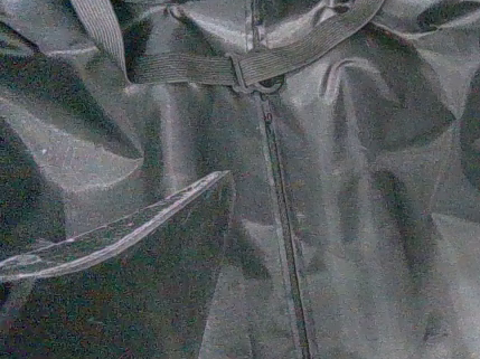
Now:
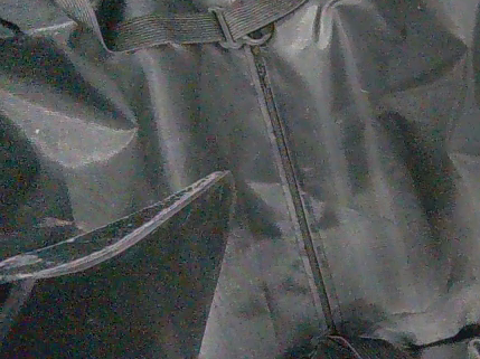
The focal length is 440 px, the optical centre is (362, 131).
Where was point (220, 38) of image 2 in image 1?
[234, 82]
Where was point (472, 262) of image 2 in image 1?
[447, 318]
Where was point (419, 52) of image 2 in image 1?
[413, 117]
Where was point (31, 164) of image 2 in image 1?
[31, 184]
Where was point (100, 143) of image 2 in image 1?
[104, 169]
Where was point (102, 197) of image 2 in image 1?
[98, 223]
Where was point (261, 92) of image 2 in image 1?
[265, 137]
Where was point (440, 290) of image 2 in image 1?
[416, 343]
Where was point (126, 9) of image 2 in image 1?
[150, 45]
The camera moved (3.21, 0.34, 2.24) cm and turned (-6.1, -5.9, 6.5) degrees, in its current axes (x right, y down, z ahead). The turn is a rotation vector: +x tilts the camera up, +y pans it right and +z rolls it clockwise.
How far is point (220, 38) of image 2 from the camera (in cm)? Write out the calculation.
Same point in image 1: (234, 82)
Lens distortion: small
With the camera's turn undone = (234, 82) rotated by (6.1, 5.9, -6.5) degrees = (273, 48)
Disparity in x = 273 − 220 = 53 px
Pixels from centre = 273 − 362 = -89 px
Depth = (focal length × move right − pixels from centre × move ahead) ÷ disparity = (440 × 3.21 − (-89) × 2.24) ÷ 53 = (1412.4 − (-199.36)) ÷ 53 = 1611.76 ÷ 53 = 30.4 cm
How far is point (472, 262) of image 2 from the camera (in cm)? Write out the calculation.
Same point in image 1: (447, 318)
Lens distortion: small
With the camera's turn undone = (447, 318) rotated by (6.1, 5.9, -6.5) degrees = (509, 256)
Disparity in x = 509 − 472 = 37 px
Pixels from centre = 509 − 362 = 147 px
Depth = (focal length × move right − pixels from centre × move ahead) ÷ disparity = (440 × 3.21 − 147 × 2.24) ÷ 37 = (1412.4 − 329.28) ÷ 37 = 1083.12 ÷ 37 = 29.3 cm
